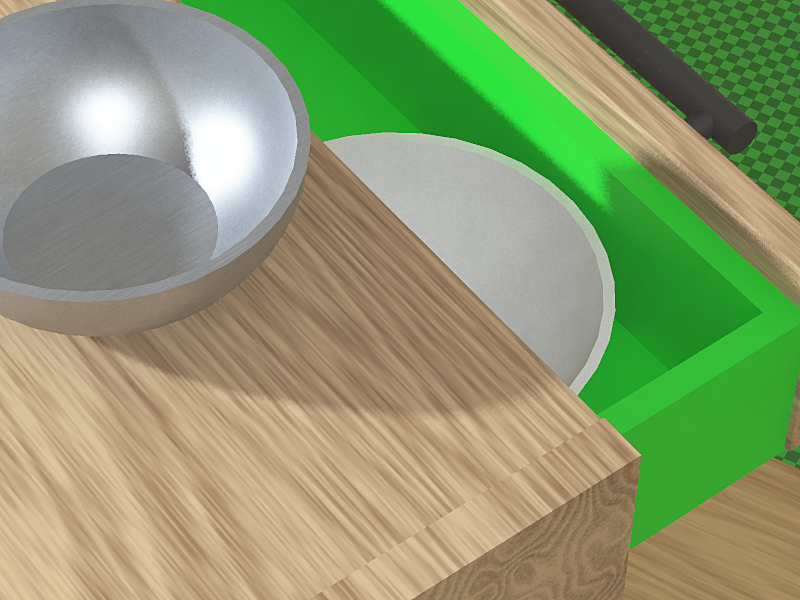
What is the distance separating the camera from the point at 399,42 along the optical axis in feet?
2.38

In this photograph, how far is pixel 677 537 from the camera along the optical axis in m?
0.96

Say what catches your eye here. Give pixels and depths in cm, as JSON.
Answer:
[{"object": "bowl", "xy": [139, 163], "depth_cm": 61.9}]

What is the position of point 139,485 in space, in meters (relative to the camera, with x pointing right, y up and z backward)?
(-0.057, -0.040, -0.563)

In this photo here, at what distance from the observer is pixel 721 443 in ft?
2.11

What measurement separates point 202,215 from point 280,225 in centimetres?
4.4

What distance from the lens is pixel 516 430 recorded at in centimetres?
57.3

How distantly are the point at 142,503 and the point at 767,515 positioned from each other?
454mm

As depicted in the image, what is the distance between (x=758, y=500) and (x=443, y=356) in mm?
411

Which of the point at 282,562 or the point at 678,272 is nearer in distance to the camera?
the point at 282,562

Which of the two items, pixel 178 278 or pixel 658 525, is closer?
pixel 178 278

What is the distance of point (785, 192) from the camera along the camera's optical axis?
2.08 m

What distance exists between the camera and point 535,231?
2.247ft

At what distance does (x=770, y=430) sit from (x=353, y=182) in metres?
0.13

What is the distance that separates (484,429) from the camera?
574mm

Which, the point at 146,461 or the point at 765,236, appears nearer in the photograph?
the point at 146,461

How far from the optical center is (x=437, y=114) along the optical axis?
726 millimetres

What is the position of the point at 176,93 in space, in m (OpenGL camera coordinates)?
(-0.054, 0.050, -0.619)
